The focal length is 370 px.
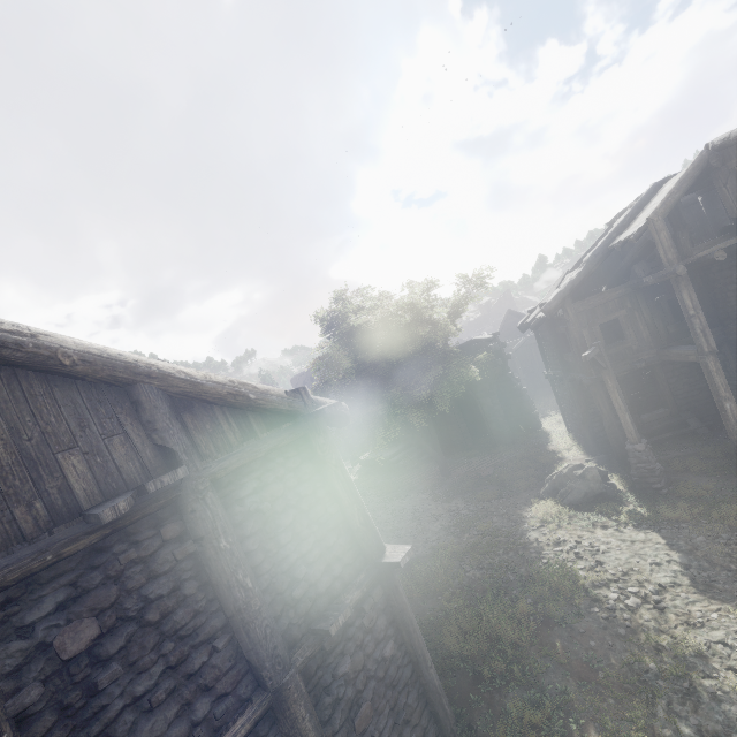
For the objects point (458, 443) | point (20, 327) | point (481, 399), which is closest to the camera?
point (20, 327)

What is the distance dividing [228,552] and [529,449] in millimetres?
17732

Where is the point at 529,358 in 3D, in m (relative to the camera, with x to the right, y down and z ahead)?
(15.37, -0.94, 35.25)

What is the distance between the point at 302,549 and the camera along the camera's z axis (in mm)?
5777

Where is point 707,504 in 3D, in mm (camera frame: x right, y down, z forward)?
(9879, 3975, 10734)

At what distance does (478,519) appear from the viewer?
45.1ft

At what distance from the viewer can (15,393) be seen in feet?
13.1

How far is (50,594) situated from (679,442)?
62.6 ft

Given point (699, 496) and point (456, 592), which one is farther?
point (699, 496)

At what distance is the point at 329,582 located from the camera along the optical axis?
5.94 metres

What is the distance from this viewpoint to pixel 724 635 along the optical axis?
22.4 ft

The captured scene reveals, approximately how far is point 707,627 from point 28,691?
1048 centimetres

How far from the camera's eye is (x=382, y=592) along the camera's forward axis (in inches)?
256

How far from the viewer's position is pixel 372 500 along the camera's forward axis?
19.4 meters

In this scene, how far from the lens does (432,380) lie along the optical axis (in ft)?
57.1

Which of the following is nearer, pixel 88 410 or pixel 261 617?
pixel 88 410

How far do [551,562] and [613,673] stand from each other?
3.07 m

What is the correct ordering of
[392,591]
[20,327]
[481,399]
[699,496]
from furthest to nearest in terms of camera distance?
1. [481,399]
2. [699,496]
3. [392,591]
4. [20,327]

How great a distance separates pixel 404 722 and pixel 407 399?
1337 cm

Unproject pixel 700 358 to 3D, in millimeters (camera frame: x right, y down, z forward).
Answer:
(10361, -305, 11492)

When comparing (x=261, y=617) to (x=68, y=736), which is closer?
(x=68, y=736)

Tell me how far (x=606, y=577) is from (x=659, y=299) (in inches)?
404

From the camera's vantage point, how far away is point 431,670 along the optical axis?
6766mm
